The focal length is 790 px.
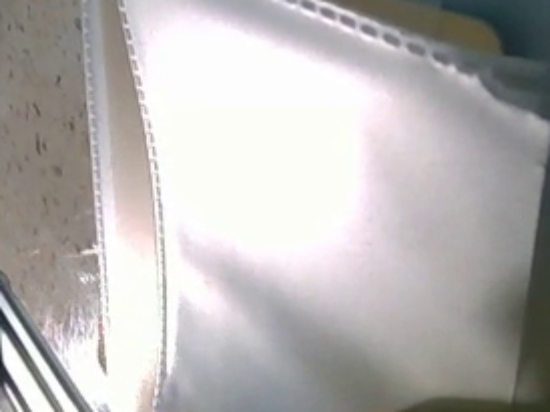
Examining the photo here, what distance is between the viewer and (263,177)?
0.10m

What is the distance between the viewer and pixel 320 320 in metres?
0.10

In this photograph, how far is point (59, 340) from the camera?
21.8 cm

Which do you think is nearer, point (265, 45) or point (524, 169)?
point (524, 169)

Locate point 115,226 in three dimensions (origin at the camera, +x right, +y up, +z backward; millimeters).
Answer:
(-29, -4, -144)

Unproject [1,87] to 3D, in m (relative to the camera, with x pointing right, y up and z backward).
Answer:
(-0.070, 0.030, -0.199)

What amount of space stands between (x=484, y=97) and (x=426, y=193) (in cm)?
1.3

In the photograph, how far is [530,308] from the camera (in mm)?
73

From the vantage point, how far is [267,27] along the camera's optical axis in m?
0.09

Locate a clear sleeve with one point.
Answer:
(328,195)

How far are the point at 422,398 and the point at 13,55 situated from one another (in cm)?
13.7

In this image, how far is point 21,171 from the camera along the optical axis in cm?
20.4

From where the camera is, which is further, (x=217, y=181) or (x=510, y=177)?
(x=217, y=181)

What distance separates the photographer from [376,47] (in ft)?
0.25

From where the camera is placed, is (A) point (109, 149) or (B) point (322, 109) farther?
(A) point (109, 149)

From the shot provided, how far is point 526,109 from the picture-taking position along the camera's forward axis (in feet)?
0.22

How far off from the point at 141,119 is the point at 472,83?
0.07 metres
